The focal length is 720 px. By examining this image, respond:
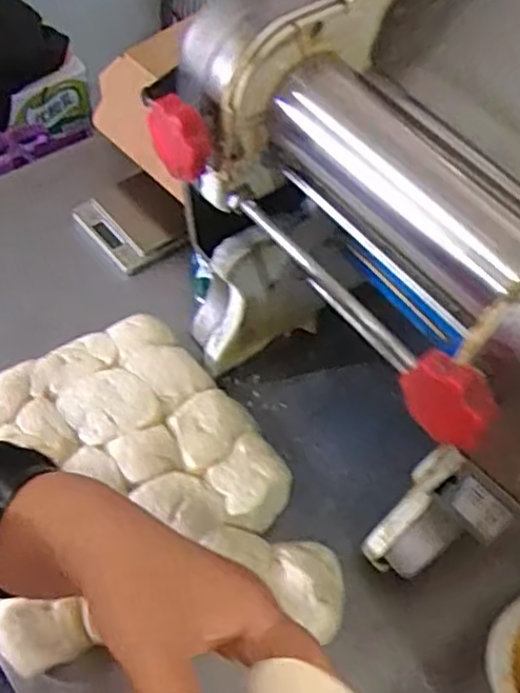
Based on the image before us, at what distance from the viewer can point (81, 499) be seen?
0.32m

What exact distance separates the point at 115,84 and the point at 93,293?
0.22 metres

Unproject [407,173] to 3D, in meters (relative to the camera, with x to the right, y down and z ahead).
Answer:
(0.082, -0.096, 0.414)

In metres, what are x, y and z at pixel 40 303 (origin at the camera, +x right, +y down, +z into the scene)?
(-0.233, -0.045, 0.758)

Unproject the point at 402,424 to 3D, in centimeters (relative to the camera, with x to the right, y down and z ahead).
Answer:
(12.9, 7.2, 65.7)

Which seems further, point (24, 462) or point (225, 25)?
point (225, 25)

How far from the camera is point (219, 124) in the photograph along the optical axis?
0.42 m

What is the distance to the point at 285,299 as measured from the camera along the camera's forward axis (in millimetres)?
627

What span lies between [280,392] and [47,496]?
1.227ft

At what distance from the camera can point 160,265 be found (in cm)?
74.9

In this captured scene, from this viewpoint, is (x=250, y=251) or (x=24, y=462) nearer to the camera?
(x=24, y=462)

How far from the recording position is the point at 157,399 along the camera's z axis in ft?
1.96

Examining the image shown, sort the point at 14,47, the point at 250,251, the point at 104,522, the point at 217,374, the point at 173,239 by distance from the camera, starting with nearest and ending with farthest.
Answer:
the point at 104,522, the point at 250,251, the point at 217,374, the point at 173,239, the point at 14,47

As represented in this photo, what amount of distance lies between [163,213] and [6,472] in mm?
466

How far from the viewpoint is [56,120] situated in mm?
1094

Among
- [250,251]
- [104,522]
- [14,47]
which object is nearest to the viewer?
[104,522]

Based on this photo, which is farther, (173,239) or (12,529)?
(173,239)

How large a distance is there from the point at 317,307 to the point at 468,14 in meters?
0.30

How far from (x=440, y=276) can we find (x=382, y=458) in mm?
287

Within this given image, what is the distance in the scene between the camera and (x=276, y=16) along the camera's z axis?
0.39 metres

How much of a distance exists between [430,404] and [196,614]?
5.36 inches

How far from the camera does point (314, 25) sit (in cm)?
40.2

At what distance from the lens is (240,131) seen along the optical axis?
419 millimetres
